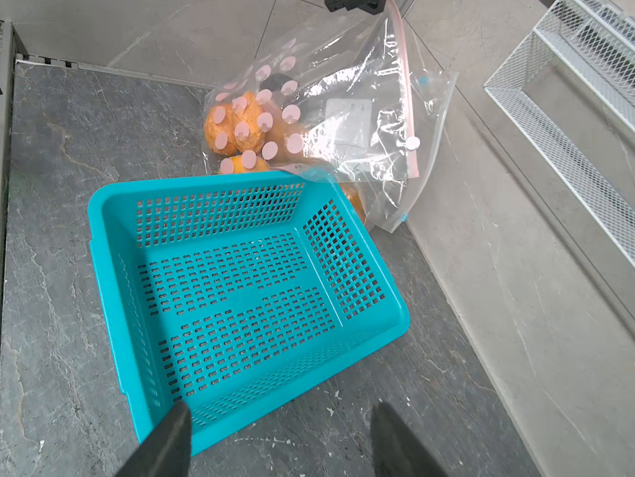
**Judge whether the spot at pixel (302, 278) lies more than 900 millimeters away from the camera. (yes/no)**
No

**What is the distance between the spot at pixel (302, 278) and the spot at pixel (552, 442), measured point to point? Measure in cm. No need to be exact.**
The direct distance between the spot at pixel (302, 278) and the spot at pixel (552, 442) works out to 50 centimeters.

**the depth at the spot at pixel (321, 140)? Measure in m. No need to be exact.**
The range from the camera to the spot at pixel (321, 140) is 0.50 meters.

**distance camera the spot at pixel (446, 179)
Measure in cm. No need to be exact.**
Relative to the camera, the spot at pixel (446, 179) sits at a depth of 69 centimeters.

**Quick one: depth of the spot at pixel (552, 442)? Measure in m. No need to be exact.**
The distance between the lens and the spot at pixel (552, 442) is 0.58 meters.

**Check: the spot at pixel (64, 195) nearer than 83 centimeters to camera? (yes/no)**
Yes

